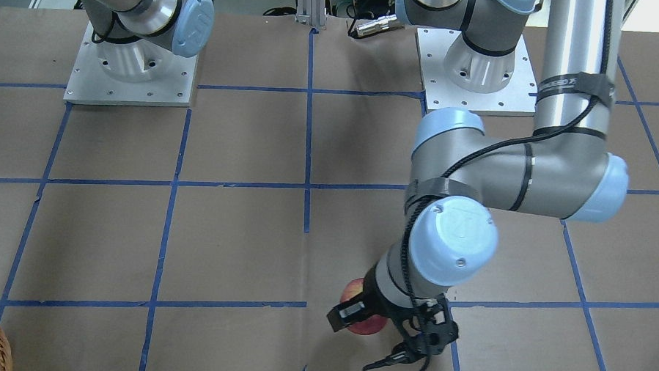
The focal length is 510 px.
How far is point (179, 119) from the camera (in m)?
1.042
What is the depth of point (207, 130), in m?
1.029
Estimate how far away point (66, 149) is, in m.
0.988
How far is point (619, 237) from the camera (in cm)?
94.5
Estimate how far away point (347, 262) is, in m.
0.896
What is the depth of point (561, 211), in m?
0.535
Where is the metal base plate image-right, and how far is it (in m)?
(519, 95), 1.094 m
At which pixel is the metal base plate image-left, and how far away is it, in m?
(86, 81), 1.063 m
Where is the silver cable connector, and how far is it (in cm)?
(369, 27), 117.0 cm
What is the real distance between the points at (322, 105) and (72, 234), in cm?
53.9
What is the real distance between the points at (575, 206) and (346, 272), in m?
0.445
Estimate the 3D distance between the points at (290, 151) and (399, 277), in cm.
53.8
